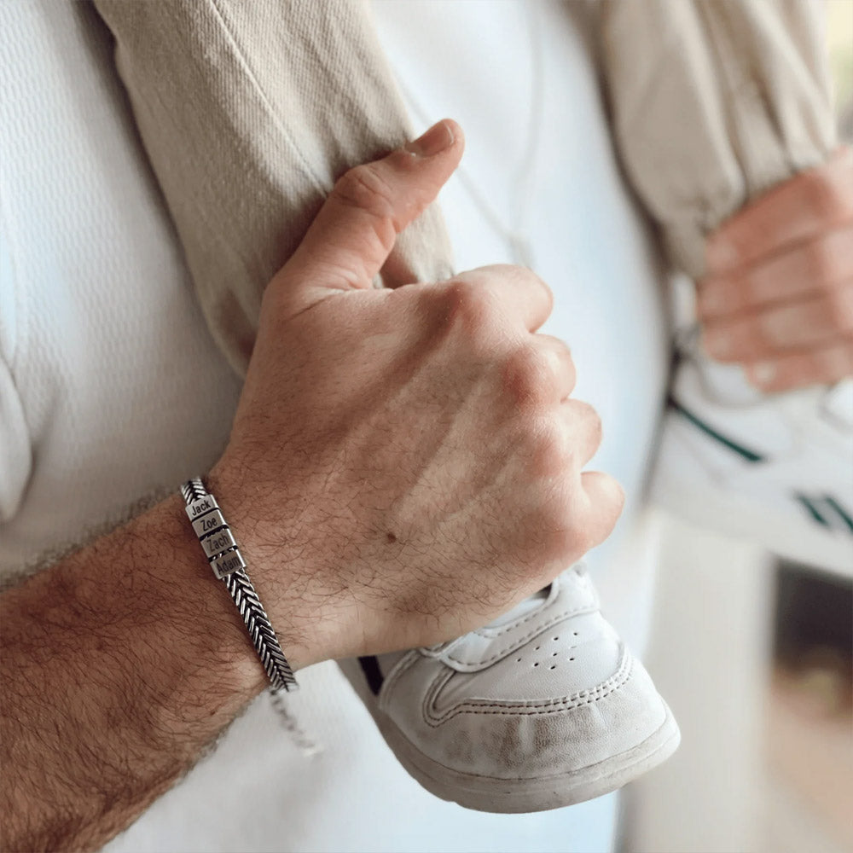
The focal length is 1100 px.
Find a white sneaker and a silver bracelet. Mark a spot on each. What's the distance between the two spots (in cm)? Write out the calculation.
White sneaker: at (522, 706), depth ~ 29.7 cm
Silver bracelet: at (235, 581), depth ~ 27.9 cm
Difference in the image plane ~ 8.3 cm
Depth difference = 29.7 - 27.9 = 1.8 cm
Straight-line distance = sqrt(difference in the image plane**2 + depth difference**2) = sqrt(8.3**2 + 1.8**2) = 8.5 cm
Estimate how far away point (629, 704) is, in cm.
29.5
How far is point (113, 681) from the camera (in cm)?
27.8
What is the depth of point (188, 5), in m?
0.278
